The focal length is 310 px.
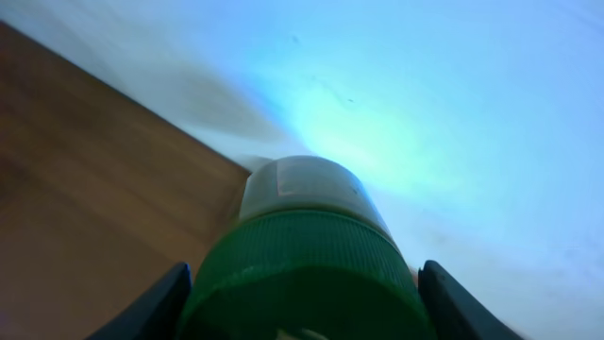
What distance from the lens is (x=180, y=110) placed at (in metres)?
0.416

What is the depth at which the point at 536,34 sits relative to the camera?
0.179 meters

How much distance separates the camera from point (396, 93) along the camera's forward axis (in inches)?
9.83

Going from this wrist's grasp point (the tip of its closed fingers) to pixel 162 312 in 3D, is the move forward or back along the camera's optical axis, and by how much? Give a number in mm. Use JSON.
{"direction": "back", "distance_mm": 31}

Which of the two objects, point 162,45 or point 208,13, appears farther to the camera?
point 162,45

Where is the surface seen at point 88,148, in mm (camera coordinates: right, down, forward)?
(-275, -26, 396)

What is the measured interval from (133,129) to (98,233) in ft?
0.492

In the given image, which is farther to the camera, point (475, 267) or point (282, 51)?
point (475, 267)

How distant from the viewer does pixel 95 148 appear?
1.308 ft

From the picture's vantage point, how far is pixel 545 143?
0.733 feet

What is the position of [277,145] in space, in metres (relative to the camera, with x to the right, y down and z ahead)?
(-0.026, -0.028, 0.374)

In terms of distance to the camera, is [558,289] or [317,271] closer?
[317,271]

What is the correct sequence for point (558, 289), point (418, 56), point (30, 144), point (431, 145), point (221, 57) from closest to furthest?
point (418, 56) → point (431, 145) → point (221, 57) → point (558, 289) → point (30, 144)

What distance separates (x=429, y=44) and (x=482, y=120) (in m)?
0.073

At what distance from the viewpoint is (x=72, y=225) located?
13.66 inches

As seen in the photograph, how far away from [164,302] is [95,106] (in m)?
0.460

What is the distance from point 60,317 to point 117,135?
0.225 metres

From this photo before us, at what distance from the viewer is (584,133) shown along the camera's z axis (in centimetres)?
20.6

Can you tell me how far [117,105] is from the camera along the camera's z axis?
0.439m

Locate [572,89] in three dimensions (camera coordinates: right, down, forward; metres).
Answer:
(0.172, -0.050, 0.191)

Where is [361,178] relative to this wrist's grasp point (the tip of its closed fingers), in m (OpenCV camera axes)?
(0.071, -0.023, 0.253)

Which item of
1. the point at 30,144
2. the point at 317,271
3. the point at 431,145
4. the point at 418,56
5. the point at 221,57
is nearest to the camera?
the point at 317,271

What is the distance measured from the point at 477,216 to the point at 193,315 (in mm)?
315

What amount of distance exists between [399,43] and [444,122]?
75mm

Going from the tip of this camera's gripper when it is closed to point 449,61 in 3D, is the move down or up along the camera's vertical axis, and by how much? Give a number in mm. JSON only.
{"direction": "up", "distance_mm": 109}

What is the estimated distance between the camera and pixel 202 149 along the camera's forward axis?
0.441 m

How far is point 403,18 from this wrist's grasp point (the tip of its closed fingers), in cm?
19.0
